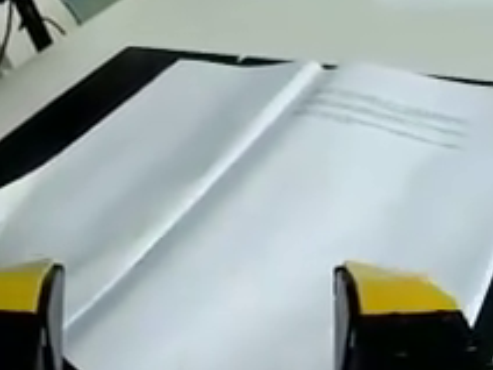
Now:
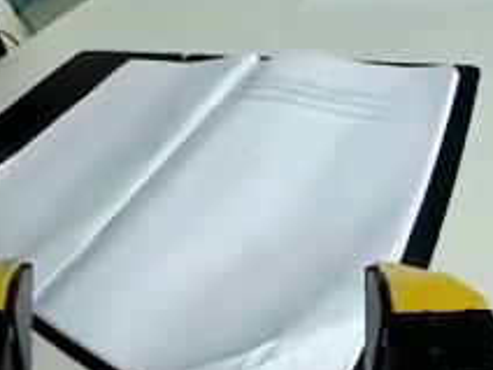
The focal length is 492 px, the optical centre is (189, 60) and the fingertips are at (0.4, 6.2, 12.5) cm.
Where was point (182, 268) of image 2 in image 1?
[229, 316]
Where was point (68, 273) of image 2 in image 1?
[102, 306]
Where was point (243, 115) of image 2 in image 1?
[304, 133]
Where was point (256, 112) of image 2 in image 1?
[320, 131]
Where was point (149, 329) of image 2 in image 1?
out of view
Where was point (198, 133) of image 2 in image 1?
[254, 151]
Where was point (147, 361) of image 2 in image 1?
out of view
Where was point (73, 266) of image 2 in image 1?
[107, 298]
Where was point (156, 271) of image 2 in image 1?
[201, 314]
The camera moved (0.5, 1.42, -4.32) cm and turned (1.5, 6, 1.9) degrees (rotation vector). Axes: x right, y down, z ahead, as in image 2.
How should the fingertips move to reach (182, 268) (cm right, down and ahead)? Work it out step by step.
Same point in image 1: (229, 316)
Lens distortion: too large to triangulate
Estimated depth ≈ 26.3 cm
Right of the camera ≈ -0.4 cm
Down from the camera ≈ 11.9 cm
Offset = (right, down, depth) − fingertips = (-0.4, 11.9, 26.3) − (0.4, 6.2, 12.5) = (-0.8, 5.7, 13.8) cm
Between the fingers? no
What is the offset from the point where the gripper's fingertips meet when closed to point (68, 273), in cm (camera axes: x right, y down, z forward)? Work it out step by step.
Same point in image 1: (102, 306)
Lens distortion: too large to triangulate
Estimated depth ≈ 28.5 cm
Right of the camera ≈ -7.7 cm
Down from the camera ≈ 13.5 cm
Offset = (right, down, depth) − fingertips = (-7.7, 13.5, 28.5) − (0.4, 6.2, 12.5) = (-8.1, 7.3, 16.0) cm
Between the fingers? no
